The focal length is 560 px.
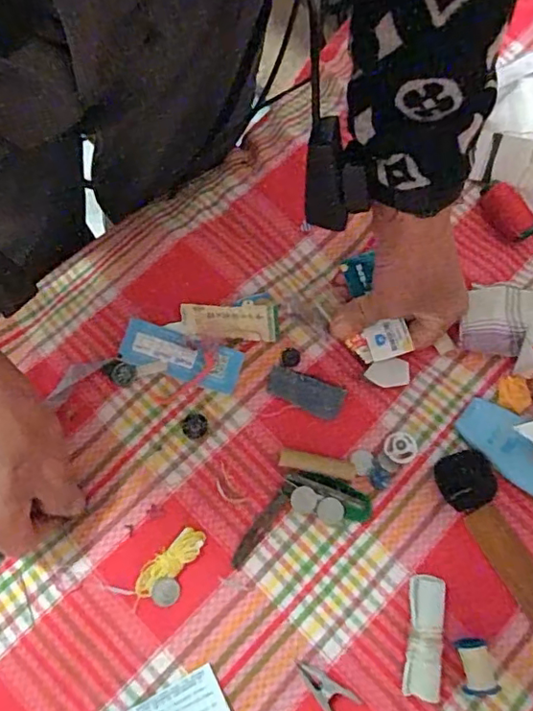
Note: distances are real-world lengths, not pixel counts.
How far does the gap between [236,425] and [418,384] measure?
5.81 inches

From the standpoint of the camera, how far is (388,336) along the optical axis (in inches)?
17.73

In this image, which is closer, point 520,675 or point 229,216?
point 520,675

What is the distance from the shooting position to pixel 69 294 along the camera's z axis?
1.541ft

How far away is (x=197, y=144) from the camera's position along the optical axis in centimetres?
48.8

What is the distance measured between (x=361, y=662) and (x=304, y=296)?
0.876 feet

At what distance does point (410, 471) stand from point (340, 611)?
4.28 inches

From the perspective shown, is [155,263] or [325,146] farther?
[155,263]

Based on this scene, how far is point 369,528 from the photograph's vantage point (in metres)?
0.40

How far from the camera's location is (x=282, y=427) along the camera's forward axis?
0.41 metres

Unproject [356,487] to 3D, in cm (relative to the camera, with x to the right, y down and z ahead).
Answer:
(6.5, 9.6, 40.9)

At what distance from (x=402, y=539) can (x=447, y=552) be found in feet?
0.11

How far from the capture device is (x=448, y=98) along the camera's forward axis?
0.30 metres

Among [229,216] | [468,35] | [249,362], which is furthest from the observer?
[229,216]

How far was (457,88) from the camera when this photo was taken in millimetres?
298

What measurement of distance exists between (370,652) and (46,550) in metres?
0.23

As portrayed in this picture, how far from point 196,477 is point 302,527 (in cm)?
8.3

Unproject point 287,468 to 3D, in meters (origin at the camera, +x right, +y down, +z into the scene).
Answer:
(0.015, 0.081, 0.405)

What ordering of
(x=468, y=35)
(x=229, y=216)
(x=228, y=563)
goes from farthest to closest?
(x=229, y=216) → (x=228, y=563) → (x=468, y=35)

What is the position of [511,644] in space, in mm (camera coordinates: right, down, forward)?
(165, 195, 388)

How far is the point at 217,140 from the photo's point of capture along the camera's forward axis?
0.49 meters

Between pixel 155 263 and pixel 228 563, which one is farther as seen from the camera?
pixel 155 263

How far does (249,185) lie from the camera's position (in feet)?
1.58
